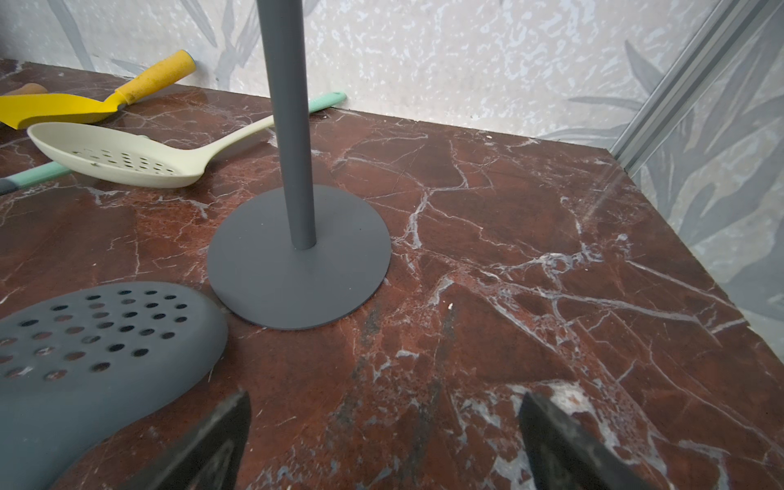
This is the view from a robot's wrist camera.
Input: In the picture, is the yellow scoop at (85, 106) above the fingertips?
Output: Yes.
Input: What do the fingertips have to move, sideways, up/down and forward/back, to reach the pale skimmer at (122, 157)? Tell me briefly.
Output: I'd say 22.9 cm left, 4.6 cm up and 18.2 cm forward.
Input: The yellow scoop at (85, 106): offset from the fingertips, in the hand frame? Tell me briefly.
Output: 33.8 cm left, 8.2 cm up and 27.7 cm forward from the fingertips.
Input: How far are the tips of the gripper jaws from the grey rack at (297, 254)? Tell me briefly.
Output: The gap is 14.2 cm.
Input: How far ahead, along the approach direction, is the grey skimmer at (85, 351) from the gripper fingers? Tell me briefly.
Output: Approx. 2.1 cm.
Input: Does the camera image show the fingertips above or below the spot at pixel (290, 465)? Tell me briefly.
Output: The fingertips appear above the spot at pixel (290, 465) in the camera image.
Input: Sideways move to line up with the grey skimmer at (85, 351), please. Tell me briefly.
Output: Estimate: 12.5 cm left.
